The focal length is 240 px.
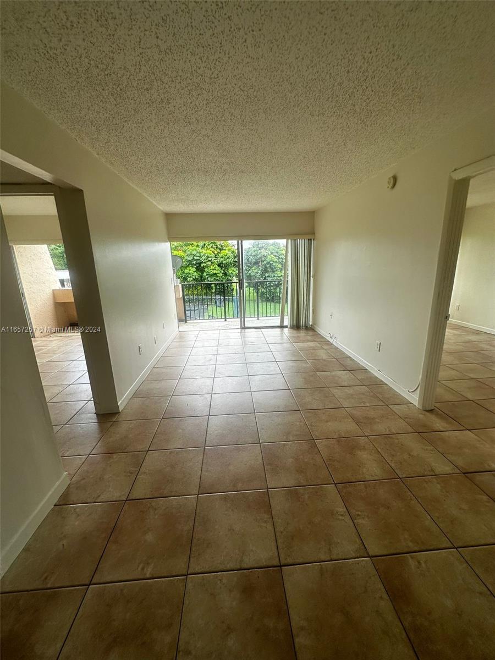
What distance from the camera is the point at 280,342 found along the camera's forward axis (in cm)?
412

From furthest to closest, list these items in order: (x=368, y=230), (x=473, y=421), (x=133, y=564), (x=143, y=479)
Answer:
(x=368, y=230), (x=473, y=421), (x=143, y=479), (x=133, y=564)

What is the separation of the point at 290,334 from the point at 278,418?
2.70 m

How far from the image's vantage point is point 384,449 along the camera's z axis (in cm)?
170

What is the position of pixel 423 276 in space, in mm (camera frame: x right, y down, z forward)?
(1466, -443, 2021)

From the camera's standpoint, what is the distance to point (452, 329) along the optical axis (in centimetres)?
454

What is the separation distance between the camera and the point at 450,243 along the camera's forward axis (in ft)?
5.94

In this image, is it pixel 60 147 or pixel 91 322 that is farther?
pixel 91 322

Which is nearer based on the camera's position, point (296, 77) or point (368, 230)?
point (296, 77)

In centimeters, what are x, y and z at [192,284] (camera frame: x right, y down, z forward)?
(-134, -110, 588)

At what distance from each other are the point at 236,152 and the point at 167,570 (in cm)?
269

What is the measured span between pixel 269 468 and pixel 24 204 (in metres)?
3.99

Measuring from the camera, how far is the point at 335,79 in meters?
1.22

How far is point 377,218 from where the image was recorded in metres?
2.62

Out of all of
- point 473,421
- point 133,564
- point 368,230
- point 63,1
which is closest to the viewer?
point 63,1

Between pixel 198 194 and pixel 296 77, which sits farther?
pixel 198 194

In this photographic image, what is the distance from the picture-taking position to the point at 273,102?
1.38 meters

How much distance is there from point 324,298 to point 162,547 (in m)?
3.99

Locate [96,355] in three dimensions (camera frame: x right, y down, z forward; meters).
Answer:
(-1.29, 0.21, 2.07)

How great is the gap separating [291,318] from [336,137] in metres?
3.51

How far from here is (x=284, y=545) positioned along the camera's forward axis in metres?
1.13

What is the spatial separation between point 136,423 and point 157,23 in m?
2.35

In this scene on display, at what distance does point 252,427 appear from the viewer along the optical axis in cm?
197
